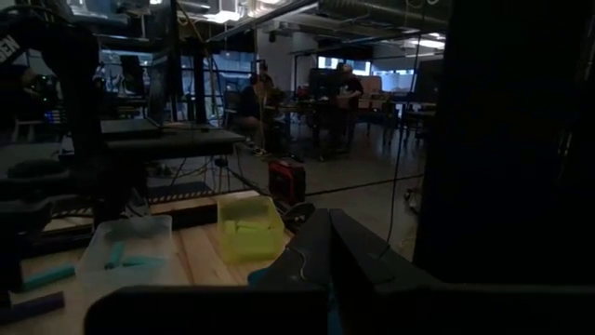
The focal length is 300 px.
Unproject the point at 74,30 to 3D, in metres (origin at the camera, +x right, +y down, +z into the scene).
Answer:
(-0.367, -0.225, 0.487)

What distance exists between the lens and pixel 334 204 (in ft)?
10.178

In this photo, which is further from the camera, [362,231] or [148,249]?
[148,249]

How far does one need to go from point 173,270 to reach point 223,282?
9.7 cm

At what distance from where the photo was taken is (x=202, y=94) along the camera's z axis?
1.412 metres

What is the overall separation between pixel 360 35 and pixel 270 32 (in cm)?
162.3

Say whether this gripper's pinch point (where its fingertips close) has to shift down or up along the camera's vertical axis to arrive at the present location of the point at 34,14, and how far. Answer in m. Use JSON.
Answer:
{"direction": "up", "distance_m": 0.245}

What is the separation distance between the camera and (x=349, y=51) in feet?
17.665

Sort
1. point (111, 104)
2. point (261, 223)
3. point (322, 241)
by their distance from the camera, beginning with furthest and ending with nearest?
point (111, 104) → point (261, 223) → point (322, 241)

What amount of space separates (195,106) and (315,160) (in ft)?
11.304

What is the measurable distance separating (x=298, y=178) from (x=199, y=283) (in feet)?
8.158

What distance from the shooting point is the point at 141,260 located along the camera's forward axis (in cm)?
54.5

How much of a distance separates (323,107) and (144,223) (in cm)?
427.8

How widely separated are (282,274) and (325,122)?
4750 millimetres

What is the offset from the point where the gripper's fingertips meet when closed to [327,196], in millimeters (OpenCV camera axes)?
(291, 291, 3190)

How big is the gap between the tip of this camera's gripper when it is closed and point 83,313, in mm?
494

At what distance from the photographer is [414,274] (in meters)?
0.062

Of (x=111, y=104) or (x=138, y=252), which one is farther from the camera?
(x=111, y=104)

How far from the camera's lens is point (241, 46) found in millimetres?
5348

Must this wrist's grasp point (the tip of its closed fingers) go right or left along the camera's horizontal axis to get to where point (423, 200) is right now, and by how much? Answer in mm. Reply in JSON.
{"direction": "right", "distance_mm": 679}

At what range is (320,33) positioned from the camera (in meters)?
5.308

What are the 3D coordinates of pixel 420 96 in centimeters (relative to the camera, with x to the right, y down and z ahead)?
(121.7, -72.6, 303.5)

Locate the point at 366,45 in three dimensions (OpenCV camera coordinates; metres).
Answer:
(1.189, -2.195, 5.362)

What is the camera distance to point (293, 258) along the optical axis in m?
0.068

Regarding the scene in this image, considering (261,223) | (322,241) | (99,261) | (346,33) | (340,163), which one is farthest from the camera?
(346,33)

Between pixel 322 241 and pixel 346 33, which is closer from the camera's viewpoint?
pixel 322 241

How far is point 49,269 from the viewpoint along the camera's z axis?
1.669 feet
